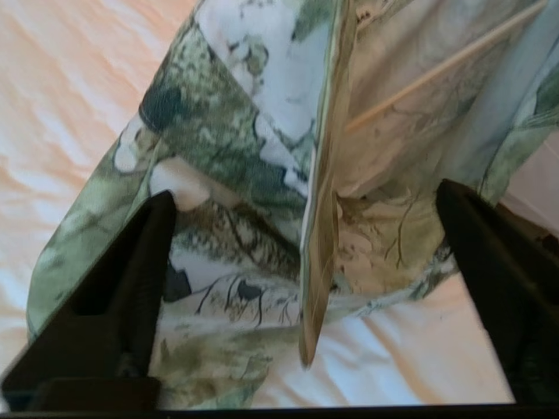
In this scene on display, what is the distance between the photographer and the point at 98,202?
0.114 meters

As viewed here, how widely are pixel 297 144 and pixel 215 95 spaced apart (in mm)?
27

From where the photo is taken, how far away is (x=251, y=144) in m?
0.110

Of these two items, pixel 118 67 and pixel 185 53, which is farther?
pixel 118 67

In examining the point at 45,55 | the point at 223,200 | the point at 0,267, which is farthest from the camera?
the point at 45,55

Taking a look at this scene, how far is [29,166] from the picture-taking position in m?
0.432

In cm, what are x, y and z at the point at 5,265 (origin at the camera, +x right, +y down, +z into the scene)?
(-27.5, 5.6, 36.4)

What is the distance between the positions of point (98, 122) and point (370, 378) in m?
0.451

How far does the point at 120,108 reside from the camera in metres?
0.506

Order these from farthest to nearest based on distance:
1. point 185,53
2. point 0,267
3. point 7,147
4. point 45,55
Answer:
point 45,55
point 7,147
point 0,267
point 185,53

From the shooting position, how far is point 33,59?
525 mm

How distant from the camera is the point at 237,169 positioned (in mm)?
115

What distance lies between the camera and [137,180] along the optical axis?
0.369 ft

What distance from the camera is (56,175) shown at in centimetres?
43.2

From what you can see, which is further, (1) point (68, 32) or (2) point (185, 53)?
(1) point (68, 32)

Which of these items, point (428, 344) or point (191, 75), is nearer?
point (191, 75)

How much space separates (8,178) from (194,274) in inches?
15.79

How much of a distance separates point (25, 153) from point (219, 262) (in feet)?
1.394

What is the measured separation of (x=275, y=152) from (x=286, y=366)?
0.977ft

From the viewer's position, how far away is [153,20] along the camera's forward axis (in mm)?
626

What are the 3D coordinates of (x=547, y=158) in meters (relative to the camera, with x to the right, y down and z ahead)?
(0.587, -0.112, 0.825)

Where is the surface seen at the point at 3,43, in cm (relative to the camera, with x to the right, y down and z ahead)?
(-40.2, -24.1, 53.1)

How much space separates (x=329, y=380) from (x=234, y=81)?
13.40 inches
